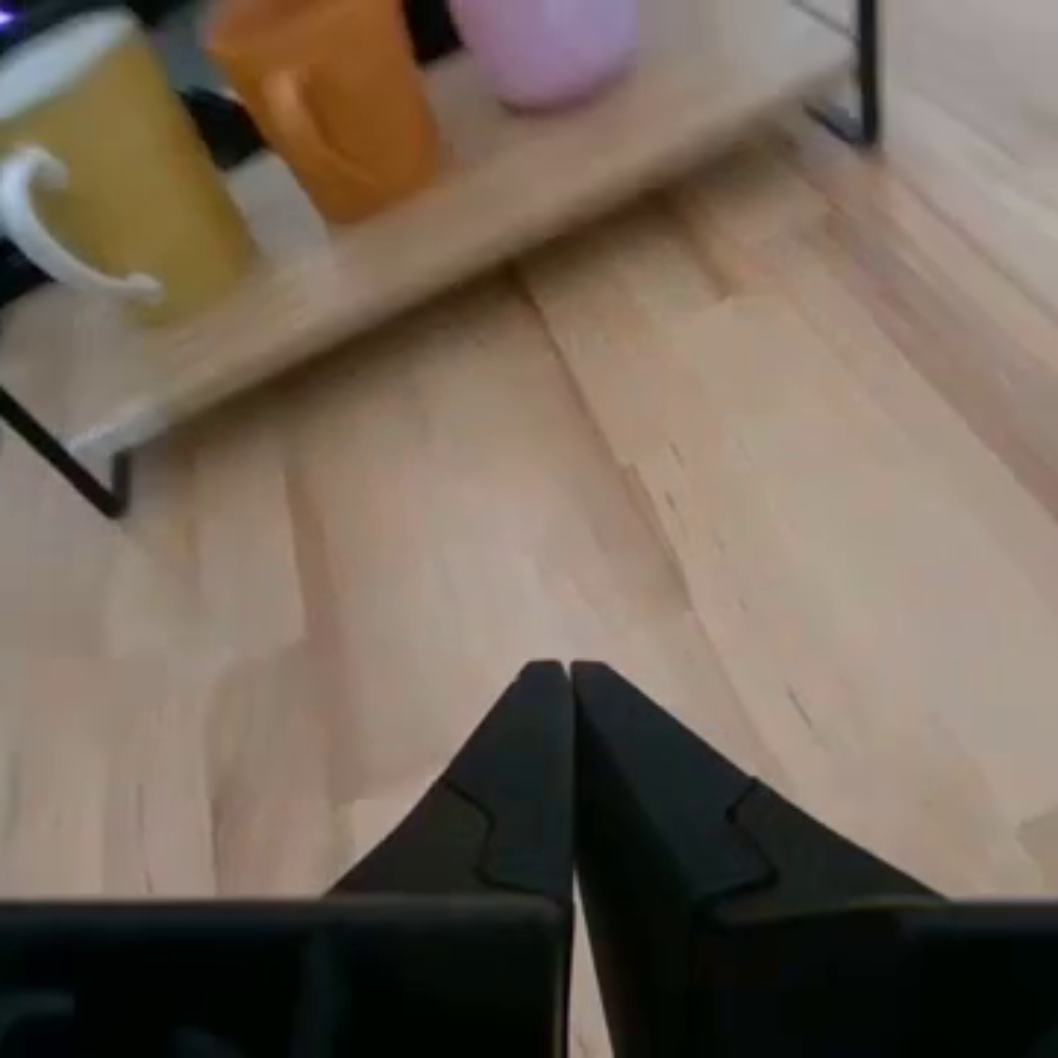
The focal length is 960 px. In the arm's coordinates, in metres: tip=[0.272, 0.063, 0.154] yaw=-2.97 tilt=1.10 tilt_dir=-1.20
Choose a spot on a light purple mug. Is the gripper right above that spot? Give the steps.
Light purple mug: pixel (551, 45)
Where the gripper would land: (786, 1043)
Offset right in the picture ≈ -0.017 m
Offset up in the picture ≈ 0.397 m
Picture right, in the arm's axes = (cos(yaw), sin(yaw)) = (cos(-2.97), sin(-2.97)) = (-0.985, -0.171)
Picture up, in the arm's axes = (-sin(yaw), cos(yaw)) = (0.171, -0.985)
Move = offset right × picture right + offset up × picture up = -0.017 × (-0.985, -0.171) + 0.397 × (0.171, -0.985) = (0.085, -0.388) m
Target = tip + move = (0.272, 0.063) + (0.085, -0.388) = (0.357, -0.325) m
Distance to move = √(0.085² + (-0.388)²) = 0.397 m
Lined up (within 0.02 m)? 0.397 ≥ 0.02, so no
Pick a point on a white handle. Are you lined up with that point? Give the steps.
White handle: pixel (30, 166)
Where the gripper would land: (786, 1043)
Offset right in the picture ≈ -0.224 m
Offset up in the picture ≈ 0.311 m
Picture right, in the arm's axes = (cos(yaw), sin(yaw)) = (cos(-2.97), sin(-2.97)) = (-0.985, -0.171)
Picture up, in the arm's axes = (-sin(yaw), cos(yaw)) = (0.171, -0.985)
Move = offset right × picture right + offset up × picture up = -0.224 × (-0.985, -0.171) + 0.311 × (0.171, -0.985) = (0.274, -0.268) m
Target = tip + move = (0.272, 0.063) + (0.274, -0.268) = (0.546, -0.205) m
Distance to move = √(0.274² + (-0.268)²) = 0.383 m
Lined up (within 0.02 m)? 0.383 ≥ 0.02, so no
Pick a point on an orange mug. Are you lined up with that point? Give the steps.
Orange mug: pixel (315, 60)
Where the gripper would land: (786, 1043)
Offset right in the picture ≈ -0.108 m
Offset up in the picture ≈ 0.355 m
Picture right, in the arm's axes = (cos(yaw), sin(yaw)) = (cos(-2.97), sin(-2.97)) = (-0.985, -0.171)
Picture up, in the arm's axes = (-sin(yaw), cos(yaw)) = (0.171, -0.985)
Move = offset right × picture right + offset up × picture up = -0.108 × (-0.985, -0.171) + 0.355 × (0.171, -0.985) = (0.167, -0.331) m
Target = tip + move = (0.272, 0.063) + (0.167, -0.331) = (0.439, -0.268) m
Distance to move = √(0.167² + (-0.331)²) = 0.371 m
Lined up (within 0.02 m)? 0.371 ≥ 0.02, so no
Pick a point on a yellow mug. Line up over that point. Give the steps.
Yellow mug: pixel (116, 204)
Where the gripper would land: (786, 1043)
Offset right in the picture ≈ -0.213 m
Offset up in the picture ≈ 0.329 m
Picture right, in the arm's axes = (cos(yaw), sin(yaw)) = (cos(-2.97), sin(-2.97)) = (-0.985, -0.171)
Picture up, in the arm's axes = (-sin(yaw), cos(yaw)) = (0.171, -0.985)
Move = offset right × picture right + offset up × picture up = -0.213 × (-0.985, -0.171) + 0.329 × (0.171, -0.985) = (0.266, -0.288) m
Target = tip + move = (0.272, 0.063) + (0.266, -0.288) = (0.538, -0.225) m
Distance to move = √(0.266² + (-0.288)²) = 0.392 m
Already lined up (within 0.02 m)? 0.392 ≥ 0.02, so no
